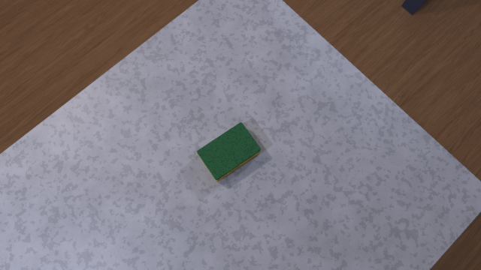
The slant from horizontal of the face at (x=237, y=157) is 0 degrees.
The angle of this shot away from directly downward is 15 degrees.
